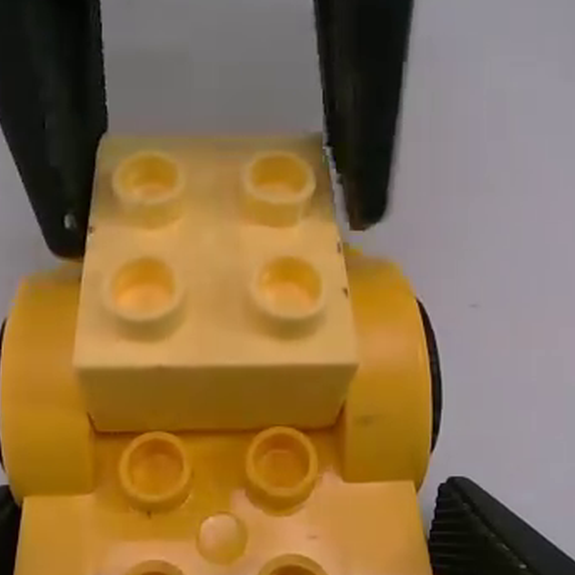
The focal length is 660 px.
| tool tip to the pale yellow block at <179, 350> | 0.03 m |
